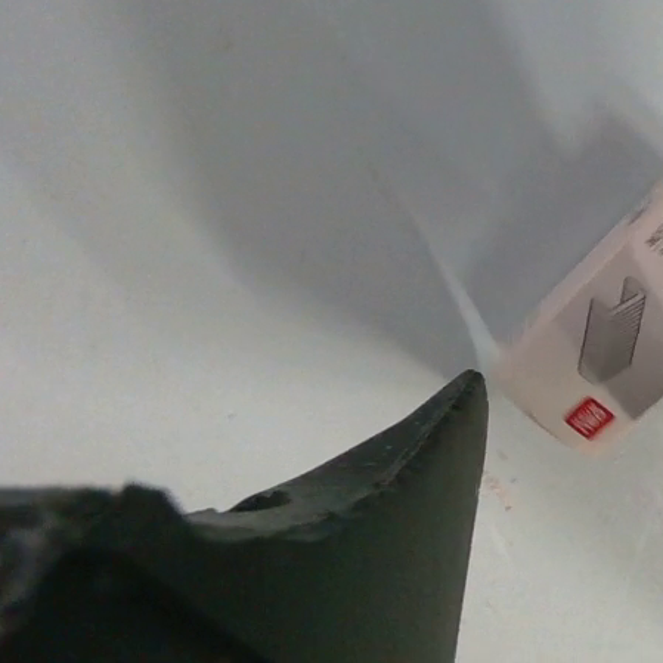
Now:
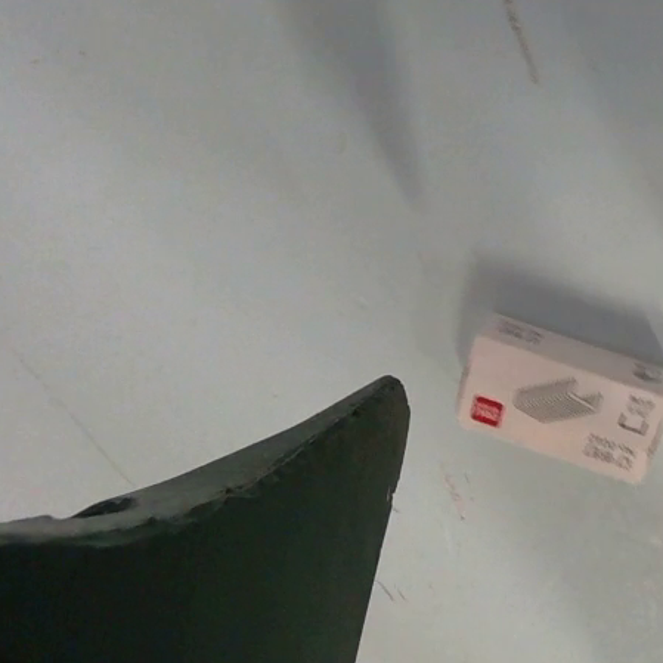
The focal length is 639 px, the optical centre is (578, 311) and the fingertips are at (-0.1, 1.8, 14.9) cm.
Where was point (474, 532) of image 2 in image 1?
[526, 527]
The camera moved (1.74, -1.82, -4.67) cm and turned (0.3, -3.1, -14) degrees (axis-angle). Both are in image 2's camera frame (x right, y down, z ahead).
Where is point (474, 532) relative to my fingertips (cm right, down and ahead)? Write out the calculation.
Same point in image 1: (526, 527)
Lens distortion: small
Corrected for the turn = (526, 527) rotated by (-0.3, 3.1, 14) degrees = (509, 515)
Disparity in x = 509 − 474 = 35 px
Pixels from centre = 509 − 578 = -69 px
Depth = (focal length × move right − pixels from centre × move ahead) ÷ disparity = (639 × 1.74 − (-69) × (-4.67)) ÷ 35 = (1111.86 − 322.23) ÷ 35 = 789.63 ÷ 35 = 22.6 cm
Right of the camera = (x − centre x) × depth ÷ focal length = (474 − 578) × 22.6 ÷ 639 = -3.7 cm
Down from the camera = (y − centre y) × depth ÷ focal length = (532 − 311) × 22.6 ÷ 639 = 7.8 cm
From the fingertips = (right, down, depth) − fingertips = (-3.7, 7.8, 22.6) − (-0.1, 1.8, 14.9) = (-3.6, 6.0, 7.7) cm
Between the fingers? no
